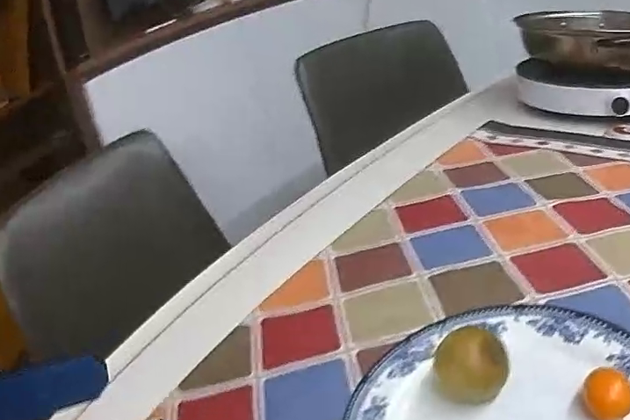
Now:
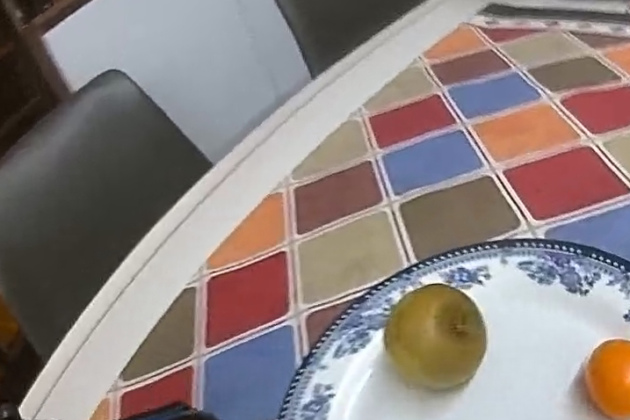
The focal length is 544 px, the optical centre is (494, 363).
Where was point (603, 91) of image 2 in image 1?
[585, 201]
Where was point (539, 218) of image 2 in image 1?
[539, 292]
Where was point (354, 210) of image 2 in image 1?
[389, 278]
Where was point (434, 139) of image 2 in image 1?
[451, 229]
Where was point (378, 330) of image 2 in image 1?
[423, 361]
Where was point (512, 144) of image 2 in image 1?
[515, 239]
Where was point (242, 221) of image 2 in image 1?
[288, 279]
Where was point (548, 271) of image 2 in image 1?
[550, 326]
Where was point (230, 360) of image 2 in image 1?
[286, 381]
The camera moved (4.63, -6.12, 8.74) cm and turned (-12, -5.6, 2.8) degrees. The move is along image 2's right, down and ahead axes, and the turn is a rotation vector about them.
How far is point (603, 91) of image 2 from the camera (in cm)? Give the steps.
Same point in image 1: (585, 201)
Lens distortion: too large to triangulate
Depth by eye ≈ 41.0 cm
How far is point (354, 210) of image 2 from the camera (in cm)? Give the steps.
Same point in image 1: (389, 278)
Lens distortion: too large to triangulate
Depth by eye ≈ 37.0 cm
